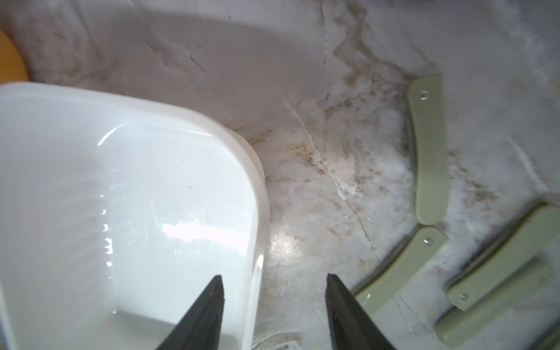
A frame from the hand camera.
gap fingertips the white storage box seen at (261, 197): 4.1 centimeters
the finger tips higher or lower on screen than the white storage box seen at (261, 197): lower
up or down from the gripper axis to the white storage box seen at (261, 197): up
